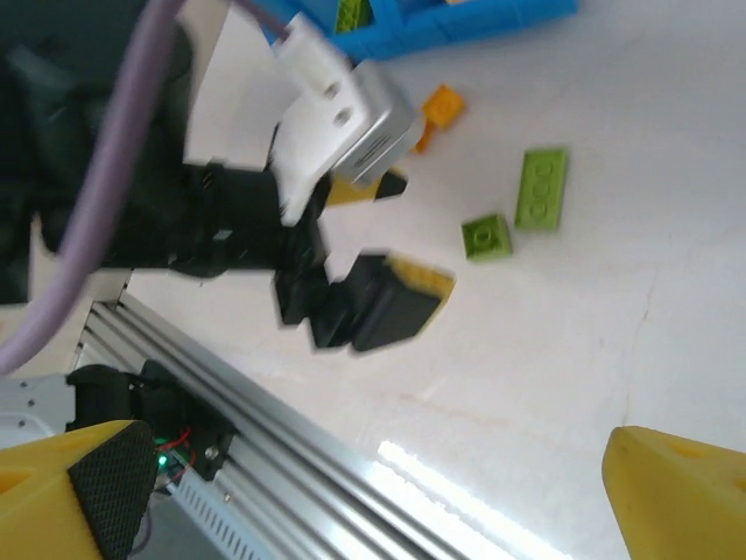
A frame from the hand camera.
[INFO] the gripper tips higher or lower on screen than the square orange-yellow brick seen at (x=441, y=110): lower
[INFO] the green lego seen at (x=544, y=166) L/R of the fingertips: right
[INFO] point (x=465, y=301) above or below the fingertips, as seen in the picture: above
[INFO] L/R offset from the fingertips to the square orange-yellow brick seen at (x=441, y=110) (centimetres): right: 6
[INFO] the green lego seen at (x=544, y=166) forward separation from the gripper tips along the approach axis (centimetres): 29
